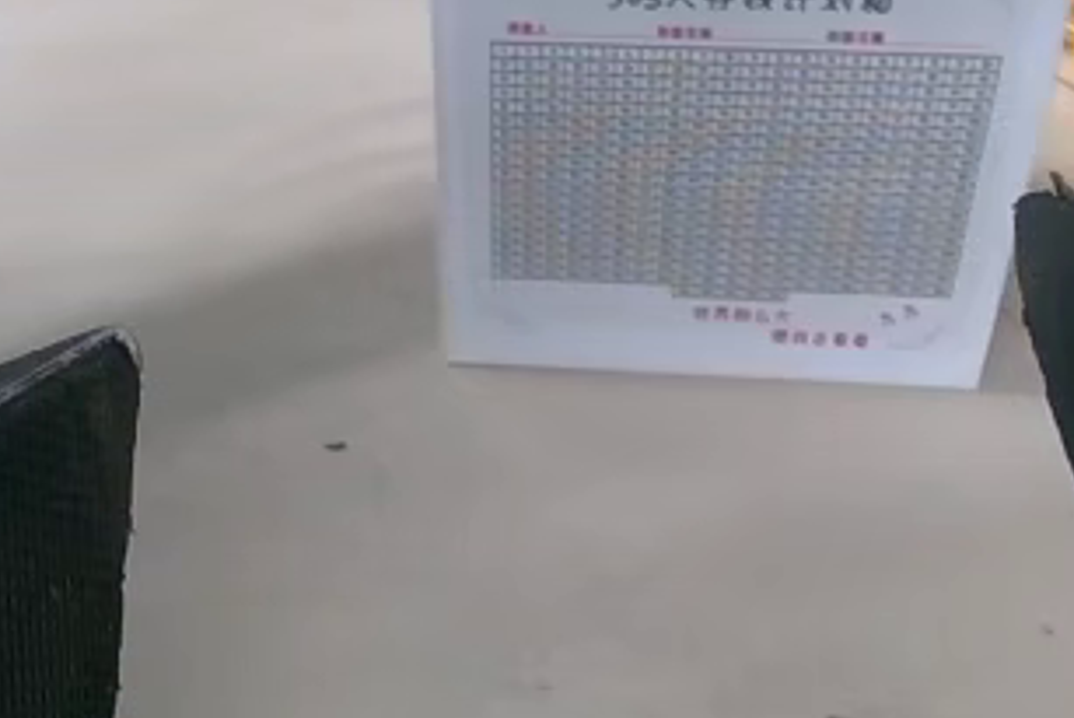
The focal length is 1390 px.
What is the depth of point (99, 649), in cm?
9.1
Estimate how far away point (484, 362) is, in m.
0.422
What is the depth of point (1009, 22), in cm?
33.8
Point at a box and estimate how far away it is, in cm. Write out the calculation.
Pixel: (746, 64)
Edges: (439, 89), (1047, 89)
Apparent size = 1047 - 439 = 608 px
True size ≈ 15.7 cm
Depth = focal length * true size / apparent size = 1390 * 15.7 / 608 = 35.9 cm
